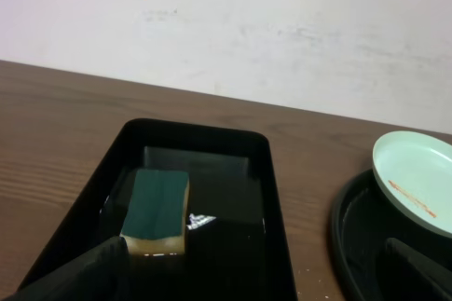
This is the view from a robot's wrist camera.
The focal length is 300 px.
Query: Ignore everything else; how wide is the sponge located at <153, 230> (cm)? Just the number.
Result: 5.3
Query: What is the distance between the camera and the sponge located at <153, 230> (cm)? Just the number.
Result: 26.7
